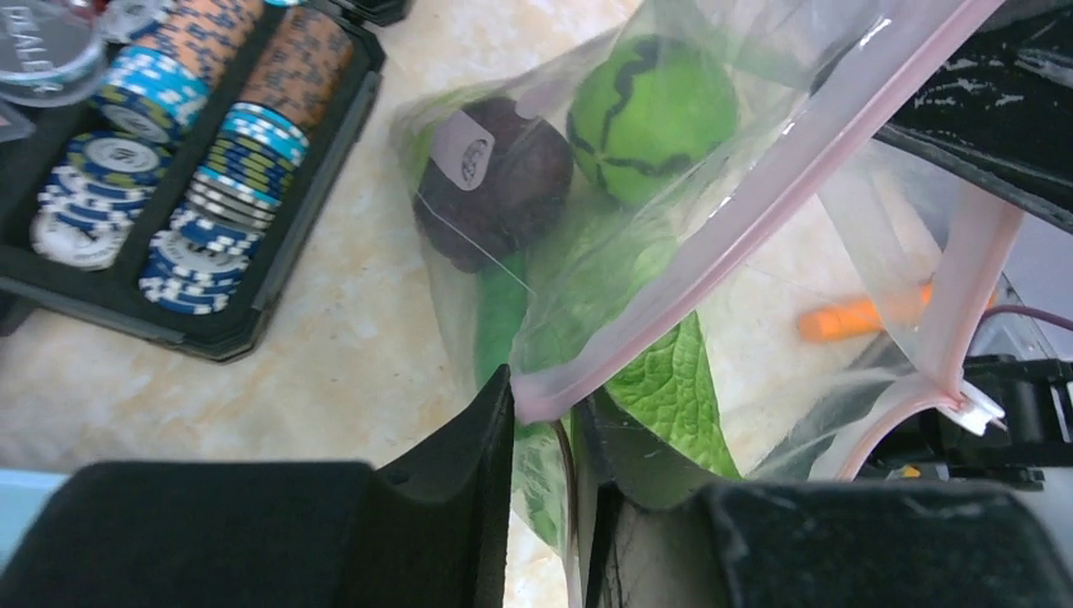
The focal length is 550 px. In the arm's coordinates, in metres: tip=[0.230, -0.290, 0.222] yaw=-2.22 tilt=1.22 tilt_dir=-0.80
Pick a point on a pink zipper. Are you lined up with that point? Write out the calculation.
Pink zipper: at (759, 209)
Spot straight below the gripper: (545, 375)
Gap right in the image ≈ 0.012 m
Gap up in the image ≈ 0.018 m
Image right, in the arm's axes = (cos(yaw), sin(yaw)) = (cos(-2.22), sin(-2.22)) = (-0.605, -0.797)
Image up, in the arm's axes = (-sin(yaw), cos(yaw)) = (0.797, -0.605)
Move = gap right × image right + gap up × image up = 0.012 × (-0.605, -0.797) + 0.018 × (0.797, -0.605) = (0.007, -0.020) m
New position = tip + move = (0.230, -0.290) + (0.007, -0.020) = (0.237, -0.310) m
Distance to move = √(0.007² + (-0.020)²) = 0.021 m
Lined up (within 0.02 m)? 0.021 ≥ 0.02, so no
